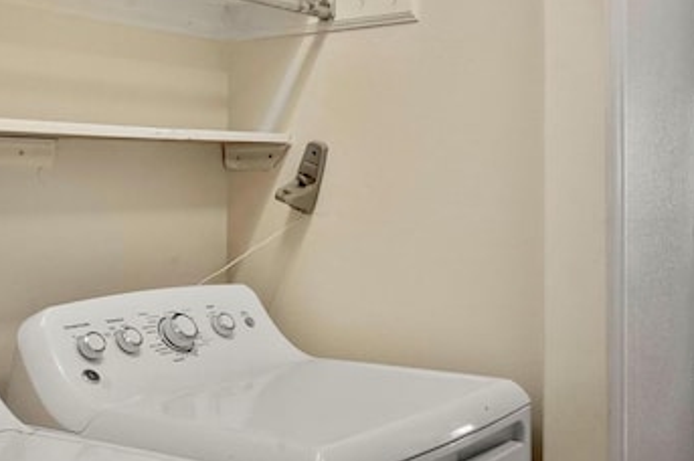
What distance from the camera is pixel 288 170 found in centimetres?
212

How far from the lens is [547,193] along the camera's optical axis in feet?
5.47

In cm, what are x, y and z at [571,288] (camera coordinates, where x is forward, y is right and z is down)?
(163, 39, 10)

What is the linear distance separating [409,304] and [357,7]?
25.6 inches

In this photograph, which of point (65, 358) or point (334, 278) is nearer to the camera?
point (65, 358)

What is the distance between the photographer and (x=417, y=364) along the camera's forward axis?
1.92 metres

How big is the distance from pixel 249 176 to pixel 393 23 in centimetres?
52

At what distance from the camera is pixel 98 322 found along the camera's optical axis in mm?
1632

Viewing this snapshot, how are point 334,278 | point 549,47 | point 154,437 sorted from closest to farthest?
1. point 154,437
2. point 549,47
3. point 334,278

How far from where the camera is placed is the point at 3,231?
1731 millimetres

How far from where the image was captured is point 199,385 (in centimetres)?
166

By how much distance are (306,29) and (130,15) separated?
39 centimetres

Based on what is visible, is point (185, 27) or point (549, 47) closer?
point (549, 47)

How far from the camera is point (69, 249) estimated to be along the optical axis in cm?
186

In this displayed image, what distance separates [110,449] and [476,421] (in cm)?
59

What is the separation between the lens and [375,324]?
198 cm

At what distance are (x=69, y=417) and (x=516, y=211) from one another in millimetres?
905

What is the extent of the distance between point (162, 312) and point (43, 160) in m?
0.38

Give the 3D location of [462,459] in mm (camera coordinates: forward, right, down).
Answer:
(1498, 187, 374)

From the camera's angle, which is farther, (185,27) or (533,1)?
(185,27)

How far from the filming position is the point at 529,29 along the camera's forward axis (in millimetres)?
1768

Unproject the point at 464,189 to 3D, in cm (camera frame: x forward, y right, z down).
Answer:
(186, 24, -8)

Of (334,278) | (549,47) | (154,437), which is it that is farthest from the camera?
(334,278)
